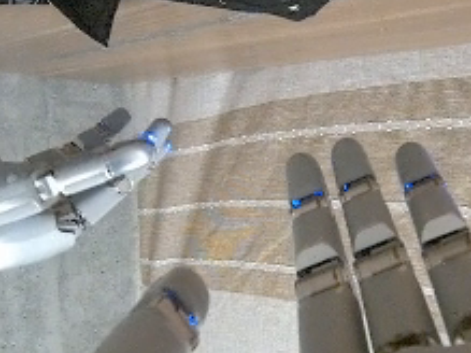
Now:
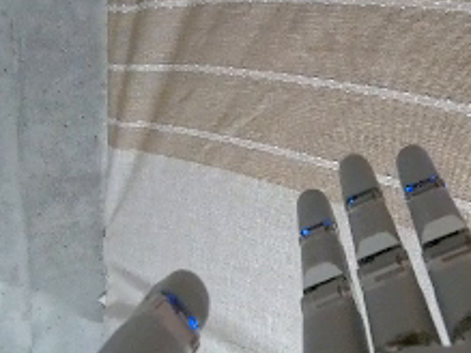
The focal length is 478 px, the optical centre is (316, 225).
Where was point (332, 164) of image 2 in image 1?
hidden
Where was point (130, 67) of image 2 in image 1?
[159, 210]
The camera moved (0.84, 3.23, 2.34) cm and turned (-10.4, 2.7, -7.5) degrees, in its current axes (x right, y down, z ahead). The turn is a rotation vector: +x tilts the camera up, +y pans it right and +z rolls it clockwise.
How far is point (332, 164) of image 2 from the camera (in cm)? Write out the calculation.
Match in image 1: hidden, so can't triangulate
Depth ≈ 72.8 cm
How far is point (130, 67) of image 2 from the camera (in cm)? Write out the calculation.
Match in image 1: (159, 210)
Lens distortion: small, but non-square pixels can throw off triangulation
Depth ≈ 99.0 cm
